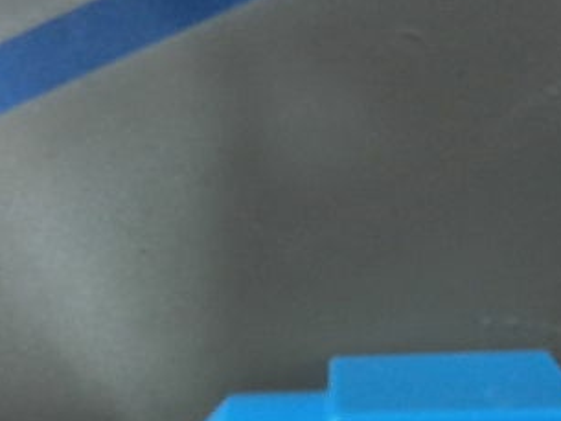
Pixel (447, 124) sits 141 mm from the camera.
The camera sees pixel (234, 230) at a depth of 144 mm.
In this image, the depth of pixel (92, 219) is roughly 144 mm.
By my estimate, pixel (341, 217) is 143 mm from the camera.
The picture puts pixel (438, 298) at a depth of 144 mm.
